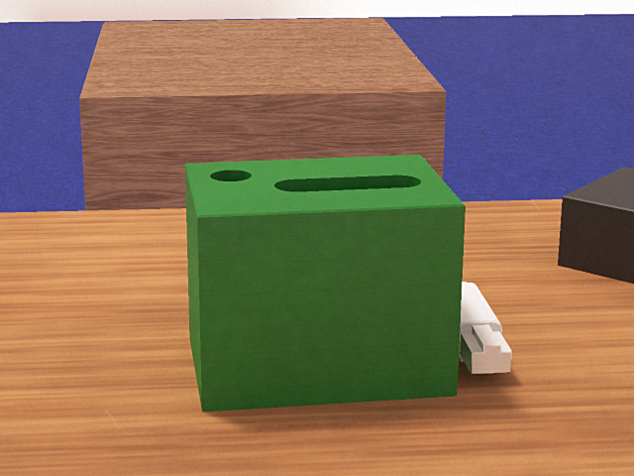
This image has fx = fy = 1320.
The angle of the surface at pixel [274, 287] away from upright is 0°.
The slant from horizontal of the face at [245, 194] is 0°.
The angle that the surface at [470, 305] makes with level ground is 0°.
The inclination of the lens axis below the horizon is 19°.
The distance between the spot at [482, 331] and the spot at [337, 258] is 58 millimetres.
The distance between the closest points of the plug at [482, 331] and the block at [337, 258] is 5 millimetres.
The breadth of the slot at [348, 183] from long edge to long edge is 12 millimetres.
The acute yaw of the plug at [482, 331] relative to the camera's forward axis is 7°.
